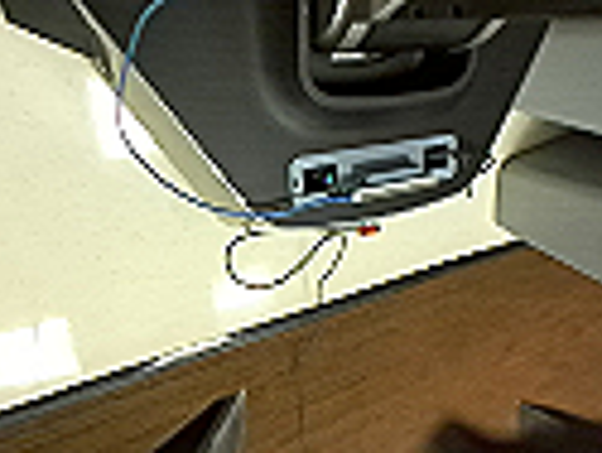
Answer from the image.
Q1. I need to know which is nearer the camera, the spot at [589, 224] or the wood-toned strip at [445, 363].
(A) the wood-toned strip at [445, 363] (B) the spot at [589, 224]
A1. B

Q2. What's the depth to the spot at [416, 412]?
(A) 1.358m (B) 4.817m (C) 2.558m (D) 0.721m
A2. A

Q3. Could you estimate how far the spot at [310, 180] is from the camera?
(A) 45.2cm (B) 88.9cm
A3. A

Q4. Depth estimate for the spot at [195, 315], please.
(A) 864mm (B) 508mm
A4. A

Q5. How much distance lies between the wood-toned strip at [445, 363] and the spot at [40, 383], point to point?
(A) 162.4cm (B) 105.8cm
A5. B

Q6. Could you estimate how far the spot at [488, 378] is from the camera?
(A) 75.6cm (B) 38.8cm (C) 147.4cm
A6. C

